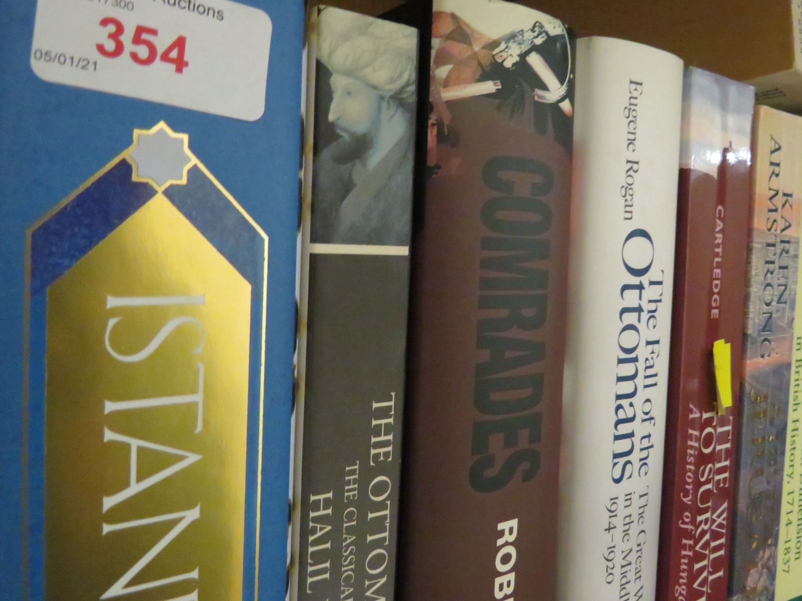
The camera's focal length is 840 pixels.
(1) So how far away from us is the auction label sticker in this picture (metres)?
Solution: about 0.145m
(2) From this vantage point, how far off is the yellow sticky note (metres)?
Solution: about 0.229m
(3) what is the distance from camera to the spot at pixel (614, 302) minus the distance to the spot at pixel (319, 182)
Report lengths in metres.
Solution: about 0.040m
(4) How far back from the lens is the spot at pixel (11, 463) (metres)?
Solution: about 0.136m
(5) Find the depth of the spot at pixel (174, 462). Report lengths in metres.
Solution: about 0.150m
